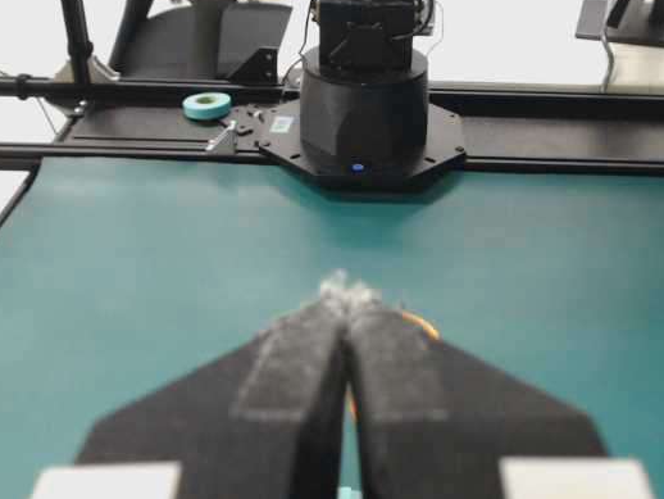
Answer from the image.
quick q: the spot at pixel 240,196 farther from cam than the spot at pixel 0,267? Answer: yep
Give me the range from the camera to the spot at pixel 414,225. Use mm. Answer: 623 mm
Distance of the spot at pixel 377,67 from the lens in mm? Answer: 620 mm
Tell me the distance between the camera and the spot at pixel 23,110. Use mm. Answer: 795 mm
